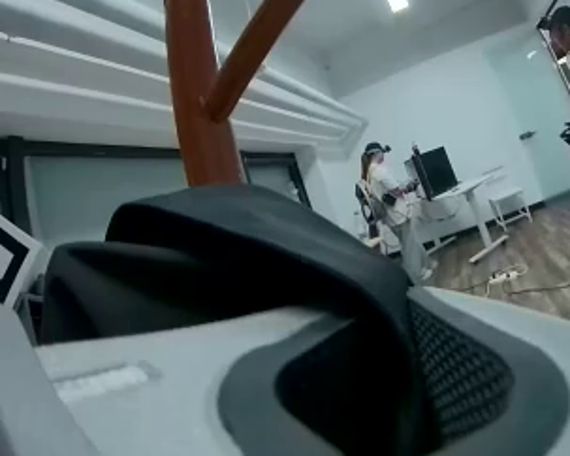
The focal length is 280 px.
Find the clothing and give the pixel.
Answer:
(269, 244)

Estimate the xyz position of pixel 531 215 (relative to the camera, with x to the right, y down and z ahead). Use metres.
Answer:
(3.059, 0.020, 2.746)

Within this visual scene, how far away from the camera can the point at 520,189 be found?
2.701m

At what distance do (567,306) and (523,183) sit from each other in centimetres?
240.8

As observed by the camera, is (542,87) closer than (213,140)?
No

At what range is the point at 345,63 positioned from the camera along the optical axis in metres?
3.892

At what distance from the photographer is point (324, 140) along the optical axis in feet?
11.548

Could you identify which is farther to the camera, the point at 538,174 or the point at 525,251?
the point at 538,174

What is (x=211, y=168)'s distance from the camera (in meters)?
0.159

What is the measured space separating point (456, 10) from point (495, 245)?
3.428 m

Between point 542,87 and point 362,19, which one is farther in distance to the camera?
point 362,19

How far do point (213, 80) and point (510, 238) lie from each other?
348.7cm

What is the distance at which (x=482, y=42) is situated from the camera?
267.2 cm

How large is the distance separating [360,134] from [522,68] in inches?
101.75

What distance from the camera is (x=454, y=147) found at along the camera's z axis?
3.232 m

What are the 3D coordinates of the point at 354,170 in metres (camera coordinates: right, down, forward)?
(1.003, -0.834, 4.110)

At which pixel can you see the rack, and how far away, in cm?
[189,51], 15.8 cm

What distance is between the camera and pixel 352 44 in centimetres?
376.3

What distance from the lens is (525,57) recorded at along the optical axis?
2371mm
